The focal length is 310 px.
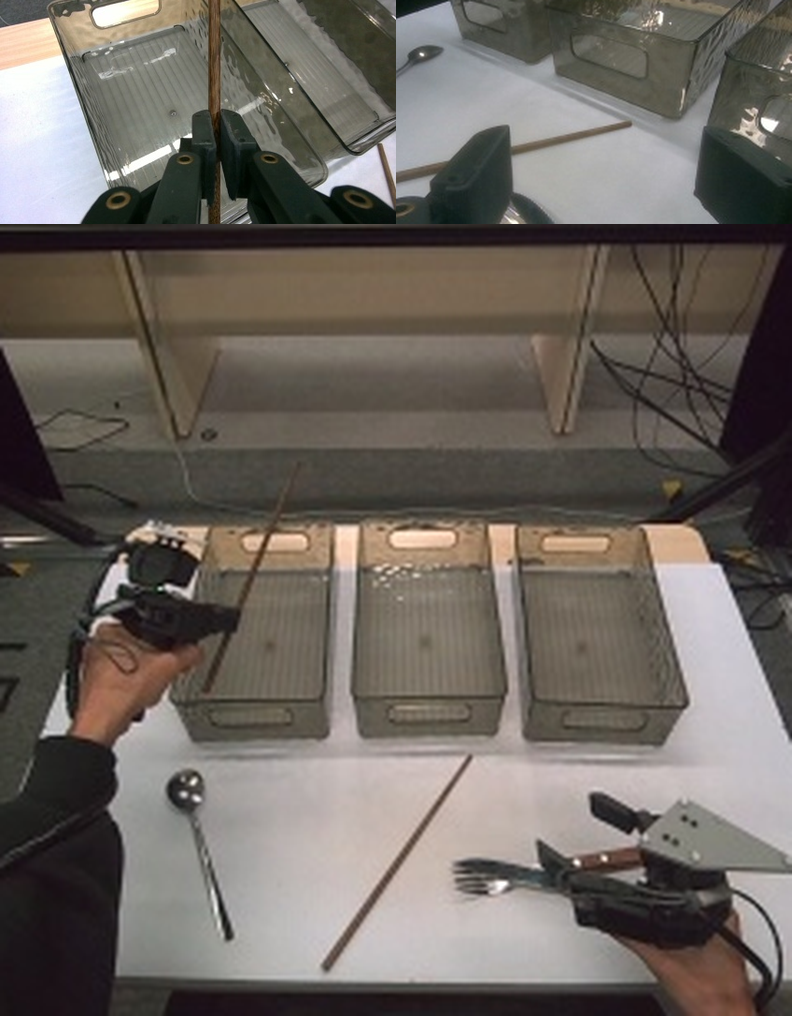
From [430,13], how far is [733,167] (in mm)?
546

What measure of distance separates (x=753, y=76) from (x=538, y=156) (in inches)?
6.46

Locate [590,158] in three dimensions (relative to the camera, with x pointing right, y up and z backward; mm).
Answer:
(-3, -38, -243)

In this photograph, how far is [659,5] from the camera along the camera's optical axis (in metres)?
0.48

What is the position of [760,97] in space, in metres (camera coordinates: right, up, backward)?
(0.107, 0.009, -0.203)

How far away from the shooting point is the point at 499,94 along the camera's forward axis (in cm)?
31.6

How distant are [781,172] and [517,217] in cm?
16.9

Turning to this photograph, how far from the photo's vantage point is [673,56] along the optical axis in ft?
0.78

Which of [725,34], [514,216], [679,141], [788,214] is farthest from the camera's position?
[725,34]

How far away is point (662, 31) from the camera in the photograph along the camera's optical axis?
16.41 inches

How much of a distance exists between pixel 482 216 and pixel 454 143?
0.22 m

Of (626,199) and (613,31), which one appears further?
(613,31)

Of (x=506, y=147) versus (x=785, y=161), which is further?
(x=785, y=161)

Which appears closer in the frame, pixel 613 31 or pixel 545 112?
pixel 613 31

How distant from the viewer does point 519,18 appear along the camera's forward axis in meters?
0.33

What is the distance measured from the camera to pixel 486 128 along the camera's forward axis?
0.28 meters

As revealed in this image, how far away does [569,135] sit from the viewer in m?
0.26

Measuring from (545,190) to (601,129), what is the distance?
0.08 metres

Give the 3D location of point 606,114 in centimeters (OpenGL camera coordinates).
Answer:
(1.1, -0.2, -28.6)

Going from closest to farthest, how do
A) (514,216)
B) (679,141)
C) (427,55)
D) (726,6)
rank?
(514,216), (679,141), (427,55), (726,6)

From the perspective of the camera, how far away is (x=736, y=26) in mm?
302

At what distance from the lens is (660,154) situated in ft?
0.80

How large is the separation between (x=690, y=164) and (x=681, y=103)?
5.4 cm
